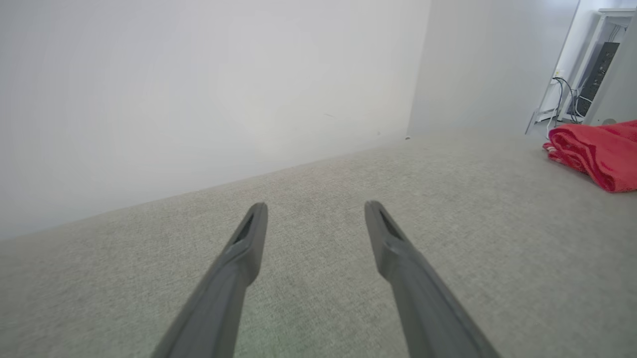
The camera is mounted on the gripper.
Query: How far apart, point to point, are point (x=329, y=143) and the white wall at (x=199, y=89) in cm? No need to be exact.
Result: roughly 28 cm
